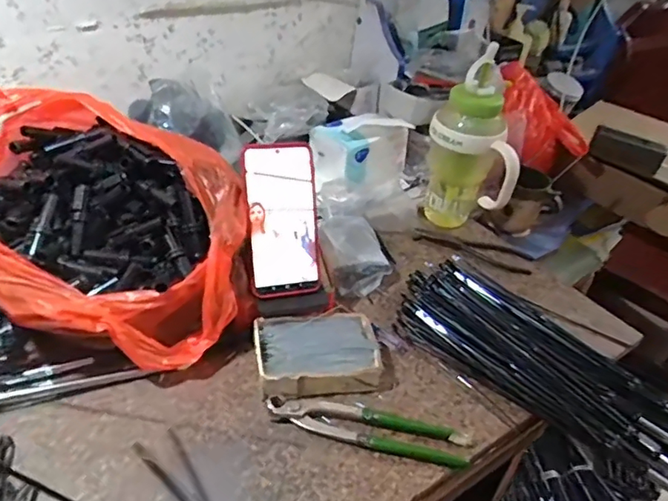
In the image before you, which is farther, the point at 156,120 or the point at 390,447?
the point at 156,120

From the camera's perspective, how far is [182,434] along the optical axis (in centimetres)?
51.3

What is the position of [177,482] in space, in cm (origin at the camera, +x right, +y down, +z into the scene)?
(-13.9, 20.6, 47.2)

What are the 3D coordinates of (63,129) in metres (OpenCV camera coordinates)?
(-0.305, -0.137, 0.603)

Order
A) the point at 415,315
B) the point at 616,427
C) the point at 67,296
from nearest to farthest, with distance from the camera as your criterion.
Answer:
1. the point at 67,296
2. the point at 616,427
3. the point at 415,315

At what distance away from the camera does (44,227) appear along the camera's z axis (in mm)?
526

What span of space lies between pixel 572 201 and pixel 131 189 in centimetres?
80.5

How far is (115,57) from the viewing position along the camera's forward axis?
2.537 ft

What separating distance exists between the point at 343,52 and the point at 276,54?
140 mm

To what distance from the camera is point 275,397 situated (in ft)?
1.768

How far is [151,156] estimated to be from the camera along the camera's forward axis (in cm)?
56.6

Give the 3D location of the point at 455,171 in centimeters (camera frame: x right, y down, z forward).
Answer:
(17.9, -11.6, 78.7)

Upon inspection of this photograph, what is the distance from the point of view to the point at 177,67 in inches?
32.94

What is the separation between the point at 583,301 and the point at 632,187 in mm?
362

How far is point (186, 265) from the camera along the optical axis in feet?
1.776

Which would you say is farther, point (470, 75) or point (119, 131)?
point (470, 75)

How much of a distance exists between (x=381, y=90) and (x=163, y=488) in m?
0.740

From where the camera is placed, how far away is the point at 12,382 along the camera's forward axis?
0.525 meters

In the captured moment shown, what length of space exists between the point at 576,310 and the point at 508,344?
152 millimetres

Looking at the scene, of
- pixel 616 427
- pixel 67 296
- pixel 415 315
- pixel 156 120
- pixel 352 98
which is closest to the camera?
pixel 67 296

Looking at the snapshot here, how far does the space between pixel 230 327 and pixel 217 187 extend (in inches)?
6.45

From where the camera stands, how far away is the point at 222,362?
1.956 feet

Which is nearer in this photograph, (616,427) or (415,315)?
(616,427)
